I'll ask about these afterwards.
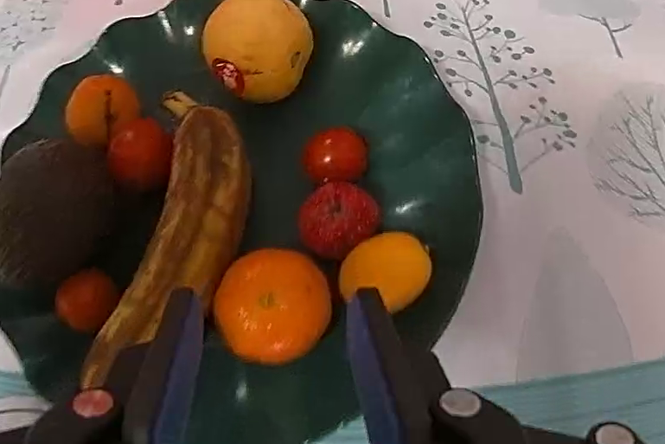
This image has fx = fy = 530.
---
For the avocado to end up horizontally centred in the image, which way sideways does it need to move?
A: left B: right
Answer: B: right
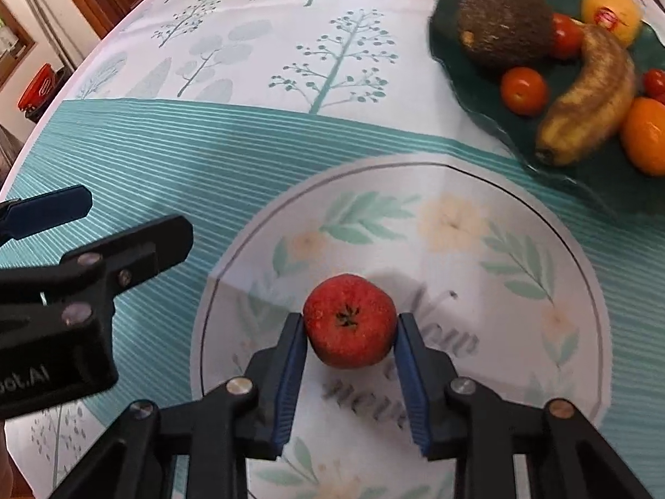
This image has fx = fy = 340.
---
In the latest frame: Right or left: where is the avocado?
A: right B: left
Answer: A: right
